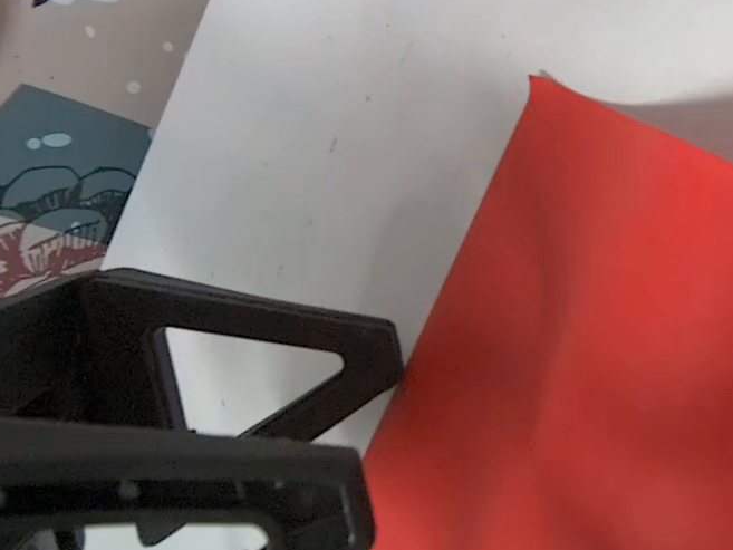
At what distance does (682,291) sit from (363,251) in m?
0.133

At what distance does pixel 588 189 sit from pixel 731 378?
0.052 m

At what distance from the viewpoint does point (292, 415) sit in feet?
0.691

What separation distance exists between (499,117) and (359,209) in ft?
0.235

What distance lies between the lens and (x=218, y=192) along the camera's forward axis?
38.6 cm

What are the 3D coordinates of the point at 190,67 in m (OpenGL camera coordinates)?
(-0.103, 0.121, -0.500)

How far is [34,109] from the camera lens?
58.4 cm

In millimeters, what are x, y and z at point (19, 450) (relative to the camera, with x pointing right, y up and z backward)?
(-45, -21, -123)

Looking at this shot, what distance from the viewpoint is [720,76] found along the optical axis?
0.129 m

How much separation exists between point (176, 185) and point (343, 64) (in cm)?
18.3

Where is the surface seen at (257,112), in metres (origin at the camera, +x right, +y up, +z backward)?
(-0.047, 0.071, -0.367)

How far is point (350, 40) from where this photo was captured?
0.293m

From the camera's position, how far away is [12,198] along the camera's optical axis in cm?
60.3

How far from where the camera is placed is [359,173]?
0.258 meters

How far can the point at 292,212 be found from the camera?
0.985 ft

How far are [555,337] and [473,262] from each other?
1.63 inches

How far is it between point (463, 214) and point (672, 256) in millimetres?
79

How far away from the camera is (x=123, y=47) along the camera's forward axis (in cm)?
58.3
